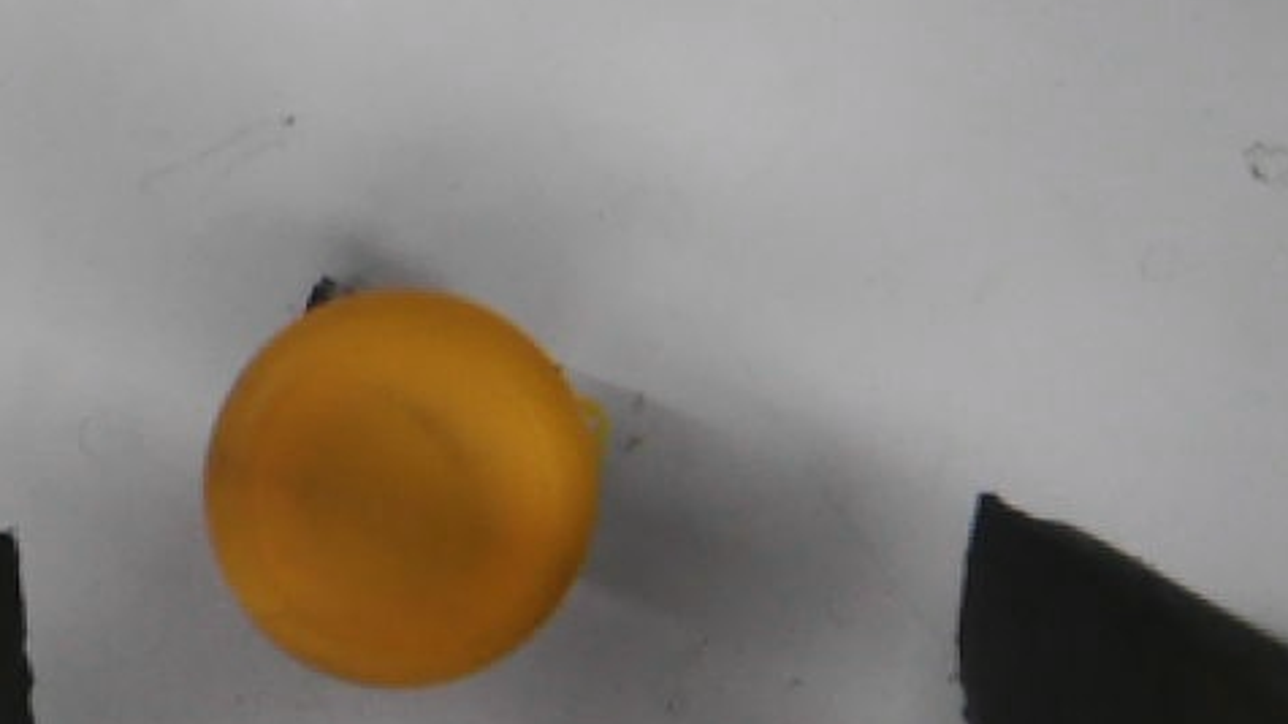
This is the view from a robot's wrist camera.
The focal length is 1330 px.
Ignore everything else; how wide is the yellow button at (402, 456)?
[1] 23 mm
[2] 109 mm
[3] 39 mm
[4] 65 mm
[3]
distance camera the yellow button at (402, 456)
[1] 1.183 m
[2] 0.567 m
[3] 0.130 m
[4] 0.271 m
[3]
